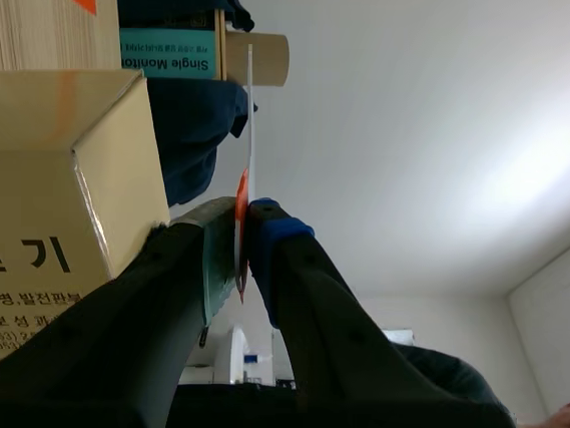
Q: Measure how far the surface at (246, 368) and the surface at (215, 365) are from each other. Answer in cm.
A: 30.7
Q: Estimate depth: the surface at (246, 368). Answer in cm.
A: 245.1
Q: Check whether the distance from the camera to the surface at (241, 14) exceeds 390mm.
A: Yes.
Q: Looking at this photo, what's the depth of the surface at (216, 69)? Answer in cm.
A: 55.9
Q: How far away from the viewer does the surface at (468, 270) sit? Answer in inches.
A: 91.1
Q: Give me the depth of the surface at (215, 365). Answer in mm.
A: 2207
